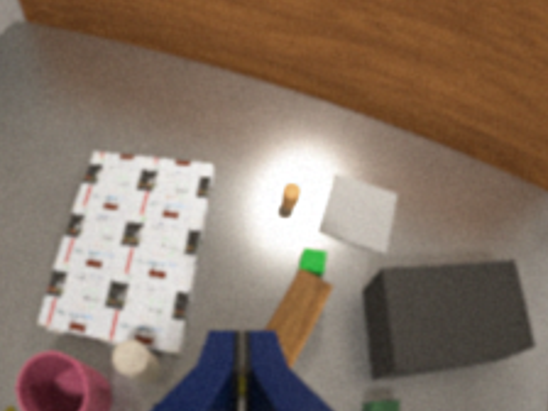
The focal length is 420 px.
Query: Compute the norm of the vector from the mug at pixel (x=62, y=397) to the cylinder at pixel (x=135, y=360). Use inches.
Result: 5.0 inches
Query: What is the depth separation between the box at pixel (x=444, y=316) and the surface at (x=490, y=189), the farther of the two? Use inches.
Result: 7.2 inches
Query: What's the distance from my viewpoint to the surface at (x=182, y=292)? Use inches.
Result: 17.0 inches
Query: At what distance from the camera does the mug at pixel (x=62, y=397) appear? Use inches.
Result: 14.8 inches
